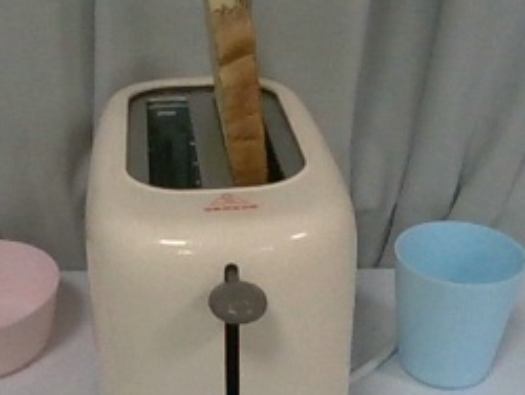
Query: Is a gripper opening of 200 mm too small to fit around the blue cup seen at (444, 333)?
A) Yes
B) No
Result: B
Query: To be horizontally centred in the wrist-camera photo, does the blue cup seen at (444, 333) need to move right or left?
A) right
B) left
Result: B
